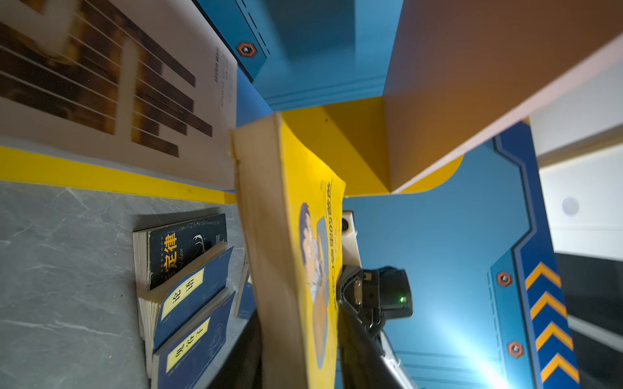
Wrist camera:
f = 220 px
(1) What's the camera's distance to the yellow label at pixel [176, 354]? Answer in a sentence.
Solution: The depth of the yellow label at pixel [176, 354] is 35.6 centimetres.
(2) Does reaching the yellow label at pixel [176, 354] mean moving the hand left or right? Answer in a sentence.
Solution: With the gripper as reference, the yellow label at pixel [176, 354] sits to the left.
(3) To get the tool pointing straight at the book at pixel [290, 191], which way do I go and by how much? Answer in a sentence.
Solution: To face the book at pixel [290, 191] head-on, the hand should translate 0.4 centimetres left and 5.4 centimetres up.
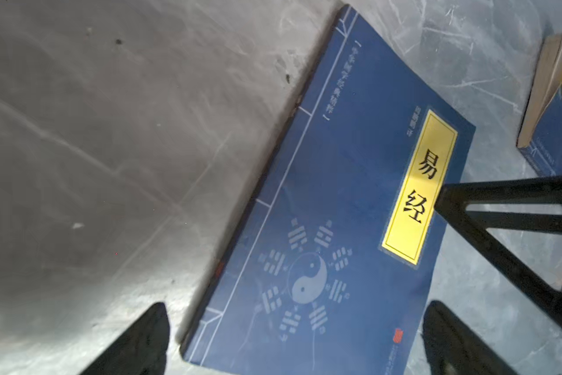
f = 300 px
(4) What's the camera's distance to the yellow label at pixel [404, 238]? Answer in a sentence.
Solution: The depth of the yellow label at pixel [404, 238] is 18.5 centimetres.
(5) Does reaching the yellow label at pixel [404, 238] mean moving the hand left or right? Answer in a sentence.
Solution: With the gripper as reference, the yellow label at pixel [404, 238] sits to the right.
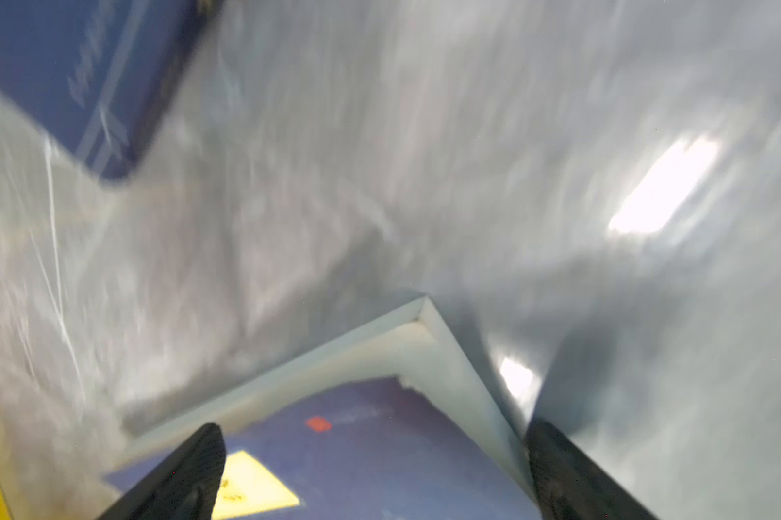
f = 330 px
(6) What's the camera's distance to the yellow label at pixel [251, 492]? Answer in a sentence.
Solution: The depth of the yellow label at pixel [251, 492] is 12.6 centimetres.
(7) Does reaching the yellow label at pixel [251, 492] mean moving the hand left or right? Answer in a sentence.
Solution: With the gripper as reference, the yellow label at pixel [251, 492] sits to the left.
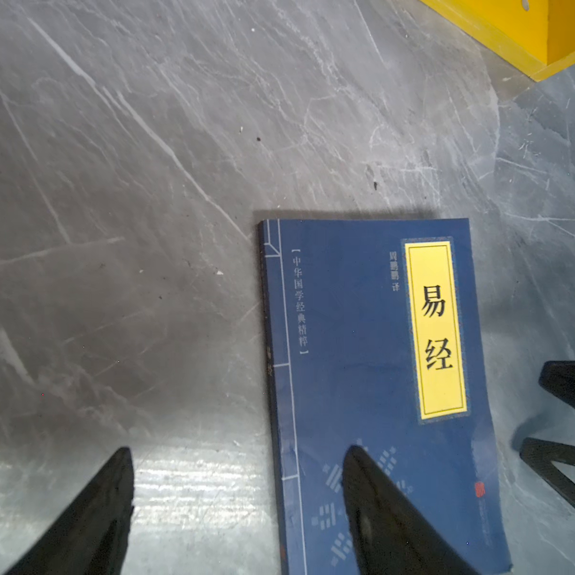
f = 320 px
(8) What's the camera's distance to the cover at pixel [372, 308]? Tell me briefly.
Solution: The depth of the cover at pixel [372, 308] is 17.4 centimetres.
(9) Does reaching the cover at pixel [372, 308] mean moving the hand left or right? Answer in a sentence.
Solution: With the gripper as reference, the cover at pixel [372, 308] sits to the right.
